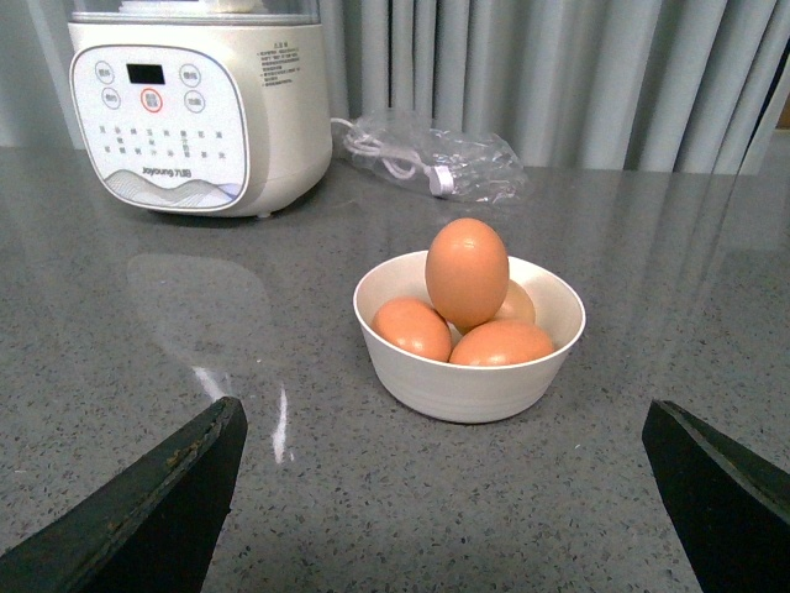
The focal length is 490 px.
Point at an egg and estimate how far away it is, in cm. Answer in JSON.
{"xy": [467, 266], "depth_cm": 23.3}
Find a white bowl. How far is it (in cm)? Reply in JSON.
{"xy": [442, 389], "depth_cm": 22.3}
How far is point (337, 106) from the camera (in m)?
0.640
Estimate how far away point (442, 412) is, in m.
0.236
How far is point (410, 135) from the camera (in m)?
0.591
